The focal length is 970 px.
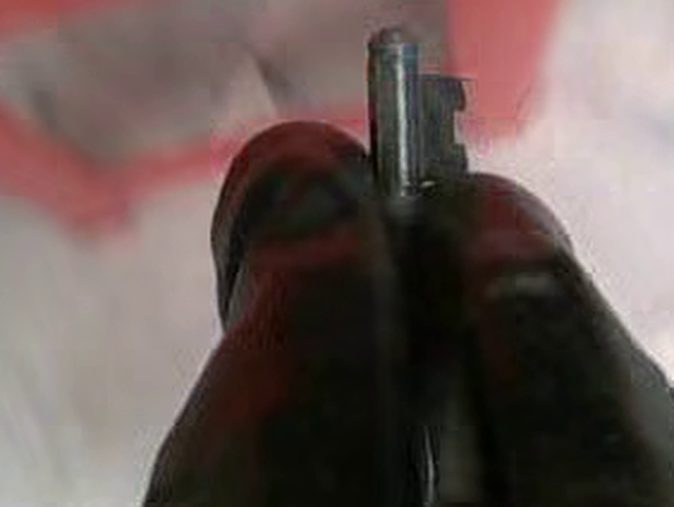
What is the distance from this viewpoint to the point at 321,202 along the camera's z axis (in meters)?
0.080

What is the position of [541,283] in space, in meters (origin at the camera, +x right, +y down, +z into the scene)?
(0.014, 0.002, 0.068)

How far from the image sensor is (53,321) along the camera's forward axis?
66.4cm

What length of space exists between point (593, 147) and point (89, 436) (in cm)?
39.1

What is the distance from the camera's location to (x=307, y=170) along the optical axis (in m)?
0.085

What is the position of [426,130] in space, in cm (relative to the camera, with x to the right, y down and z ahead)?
(0.9, -1.2, 9.4)

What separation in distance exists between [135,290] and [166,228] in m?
0.047

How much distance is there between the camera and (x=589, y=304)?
0.068 meters

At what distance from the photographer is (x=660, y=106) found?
64.3 cm

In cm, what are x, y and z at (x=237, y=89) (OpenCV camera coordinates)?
(-6.9, -11.3, 65.0)

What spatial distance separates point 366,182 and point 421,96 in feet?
0.048

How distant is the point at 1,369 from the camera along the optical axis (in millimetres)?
667

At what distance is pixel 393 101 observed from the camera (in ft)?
0.311

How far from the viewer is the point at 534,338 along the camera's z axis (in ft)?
0.213

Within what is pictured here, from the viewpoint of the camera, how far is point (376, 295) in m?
0.068
